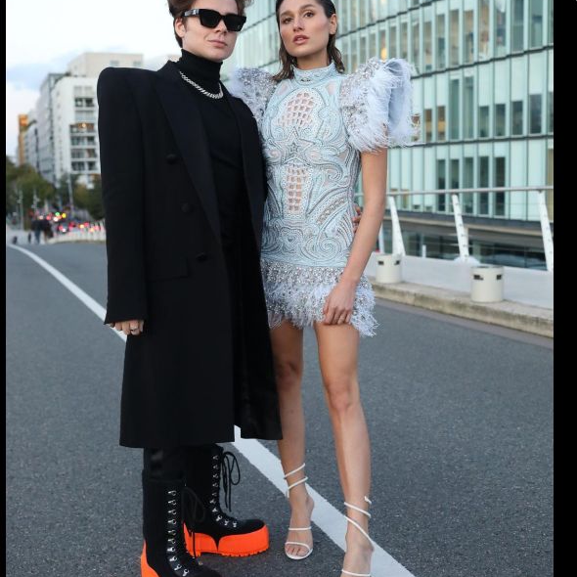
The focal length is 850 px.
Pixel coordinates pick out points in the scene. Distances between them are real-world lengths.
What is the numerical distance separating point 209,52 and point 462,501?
2.29m

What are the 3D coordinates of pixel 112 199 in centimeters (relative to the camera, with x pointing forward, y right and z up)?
(285, -59, 30)

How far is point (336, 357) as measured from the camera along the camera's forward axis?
125 inches

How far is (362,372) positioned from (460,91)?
3337 cm

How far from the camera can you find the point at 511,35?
33.9m

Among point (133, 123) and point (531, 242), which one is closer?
point (133, 123)

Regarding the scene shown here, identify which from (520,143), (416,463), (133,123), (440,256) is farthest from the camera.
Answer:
(520,143)

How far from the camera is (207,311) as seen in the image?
3.00 meters

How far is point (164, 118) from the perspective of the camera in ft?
9.50

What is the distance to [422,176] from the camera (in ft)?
135

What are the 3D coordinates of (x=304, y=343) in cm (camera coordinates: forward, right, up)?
(829, 16, -54)

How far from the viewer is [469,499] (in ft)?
12.8

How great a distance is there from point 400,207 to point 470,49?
774cm

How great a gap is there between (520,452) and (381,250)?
1629 centimetres

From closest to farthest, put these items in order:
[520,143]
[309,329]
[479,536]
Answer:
[479,536], [309,329], [520,143]

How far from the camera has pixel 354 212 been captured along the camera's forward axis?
129 inches

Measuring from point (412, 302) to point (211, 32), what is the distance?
26.9 ft

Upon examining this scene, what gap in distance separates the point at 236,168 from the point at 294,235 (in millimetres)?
354

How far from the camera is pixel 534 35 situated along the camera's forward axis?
108 ft

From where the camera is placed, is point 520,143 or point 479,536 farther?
point 520,143

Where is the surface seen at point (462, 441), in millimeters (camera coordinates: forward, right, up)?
(4839, 992, -875)

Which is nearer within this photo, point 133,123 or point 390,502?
point 133,123

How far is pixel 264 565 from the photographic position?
129 inches
